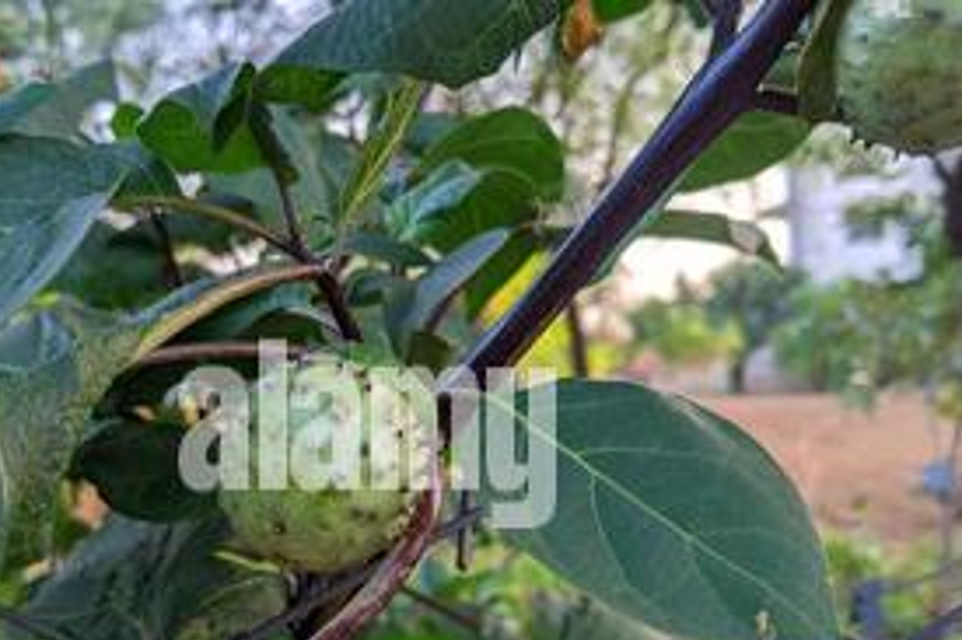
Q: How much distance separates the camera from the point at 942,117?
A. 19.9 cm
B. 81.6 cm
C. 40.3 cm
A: C.
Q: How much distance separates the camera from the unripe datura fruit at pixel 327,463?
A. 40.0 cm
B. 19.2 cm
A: A.
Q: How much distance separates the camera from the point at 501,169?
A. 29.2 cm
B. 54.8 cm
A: B.
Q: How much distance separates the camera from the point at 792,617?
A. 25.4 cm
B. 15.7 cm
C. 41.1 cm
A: C.
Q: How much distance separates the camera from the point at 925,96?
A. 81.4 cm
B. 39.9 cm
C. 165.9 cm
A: B.
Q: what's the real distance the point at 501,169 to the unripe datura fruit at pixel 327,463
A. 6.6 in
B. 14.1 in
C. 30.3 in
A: A.
